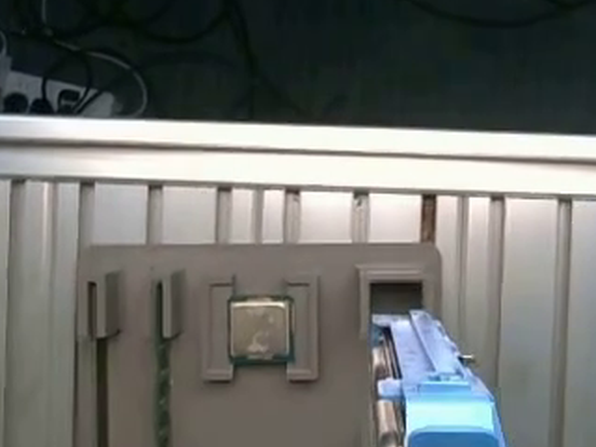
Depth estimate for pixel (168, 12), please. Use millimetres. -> I'd say 1276 mm.
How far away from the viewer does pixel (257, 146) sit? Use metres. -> Looks like 0.431 m.
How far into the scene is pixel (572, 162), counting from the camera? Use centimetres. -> 41.5 cm from the camera.
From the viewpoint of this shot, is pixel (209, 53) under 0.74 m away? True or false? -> False
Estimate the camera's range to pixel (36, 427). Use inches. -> It's roughly 17.5 in from the lens.
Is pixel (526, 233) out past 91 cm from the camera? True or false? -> False
